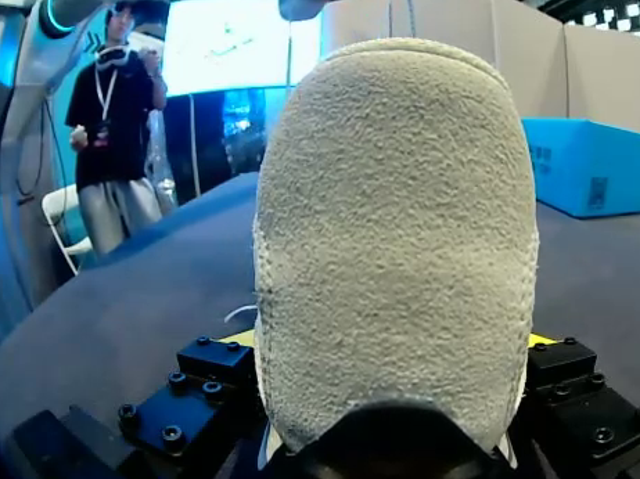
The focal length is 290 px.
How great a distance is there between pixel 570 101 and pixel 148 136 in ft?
11.076

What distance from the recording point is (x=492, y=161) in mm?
53

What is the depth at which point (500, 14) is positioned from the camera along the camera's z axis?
1.151 metres

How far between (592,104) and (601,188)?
2.025m

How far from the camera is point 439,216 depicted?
55mm

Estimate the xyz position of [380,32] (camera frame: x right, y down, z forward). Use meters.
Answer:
(0.319, -1.344, 1.525)

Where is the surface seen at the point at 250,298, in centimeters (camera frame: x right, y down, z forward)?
(-5.3, 4.3, 21.1)

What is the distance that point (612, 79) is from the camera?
39.62 inches

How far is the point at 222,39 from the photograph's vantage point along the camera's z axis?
1.419 metres

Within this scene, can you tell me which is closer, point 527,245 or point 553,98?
point 527,245

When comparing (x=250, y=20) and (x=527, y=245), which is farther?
(x=250, y=20)

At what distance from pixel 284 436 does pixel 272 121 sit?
84.24 inches

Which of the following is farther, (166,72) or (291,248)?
(166,72)

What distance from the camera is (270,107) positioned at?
76.09 inches

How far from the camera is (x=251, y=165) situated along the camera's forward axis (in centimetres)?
212.5

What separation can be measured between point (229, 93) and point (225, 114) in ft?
0.511

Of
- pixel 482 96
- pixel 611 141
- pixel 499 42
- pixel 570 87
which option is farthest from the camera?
pixel 570 87

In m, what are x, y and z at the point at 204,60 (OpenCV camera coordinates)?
(-0.774, -1.043, 1.444)

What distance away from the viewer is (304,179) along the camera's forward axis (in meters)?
0.063

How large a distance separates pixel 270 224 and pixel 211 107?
2106 millimetres

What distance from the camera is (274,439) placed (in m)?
0.072

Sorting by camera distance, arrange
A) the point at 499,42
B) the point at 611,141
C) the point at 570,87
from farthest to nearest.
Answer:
1. the point at 570,87
2. the point at 499,42
3. the point at 611,141

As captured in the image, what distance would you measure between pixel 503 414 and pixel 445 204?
5.6 cm
